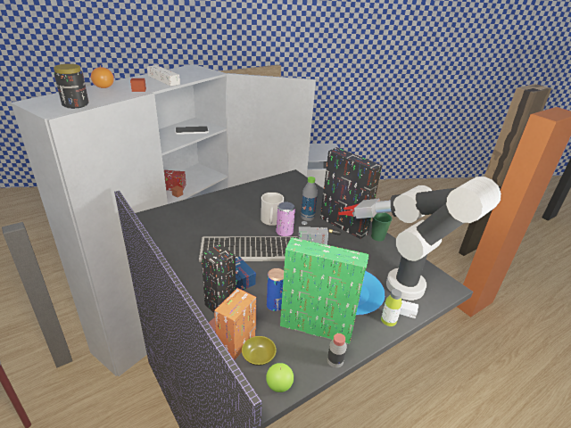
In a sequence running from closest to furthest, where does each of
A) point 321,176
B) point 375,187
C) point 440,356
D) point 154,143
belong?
point 375,187 < point 154,143 < point 440,356 < point 321,176

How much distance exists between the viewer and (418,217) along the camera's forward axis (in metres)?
1.285

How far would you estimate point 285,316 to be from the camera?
117.4 cm

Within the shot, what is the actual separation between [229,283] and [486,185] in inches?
29.42

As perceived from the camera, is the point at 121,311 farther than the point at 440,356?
No

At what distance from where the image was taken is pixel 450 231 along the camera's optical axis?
1.153 m

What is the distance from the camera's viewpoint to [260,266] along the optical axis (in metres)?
1.422

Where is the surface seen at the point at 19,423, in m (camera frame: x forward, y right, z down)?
(1.837, -1.199, 0.946)

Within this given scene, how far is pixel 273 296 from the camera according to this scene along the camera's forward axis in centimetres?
121.2

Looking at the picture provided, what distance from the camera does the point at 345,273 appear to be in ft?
3.377

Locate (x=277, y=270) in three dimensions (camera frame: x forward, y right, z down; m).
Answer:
(1.206, -0.025, 0.167)

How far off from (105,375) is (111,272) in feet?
2.147

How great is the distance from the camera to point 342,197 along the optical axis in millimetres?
1570

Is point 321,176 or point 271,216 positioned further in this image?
point 321,176

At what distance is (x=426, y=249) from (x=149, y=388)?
1.555 meters

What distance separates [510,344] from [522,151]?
1144 mm

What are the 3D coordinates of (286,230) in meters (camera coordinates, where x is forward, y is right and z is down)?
(1.554, 0.005, 0.063)

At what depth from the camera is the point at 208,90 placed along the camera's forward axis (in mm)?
2013

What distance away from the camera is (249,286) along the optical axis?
4.358ft

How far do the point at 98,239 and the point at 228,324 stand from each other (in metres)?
0.889

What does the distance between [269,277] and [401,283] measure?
45.0cm

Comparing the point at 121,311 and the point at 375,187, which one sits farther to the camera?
the point at 121,311

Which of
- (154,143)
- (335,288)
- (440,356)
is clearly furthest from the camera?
(440,356)
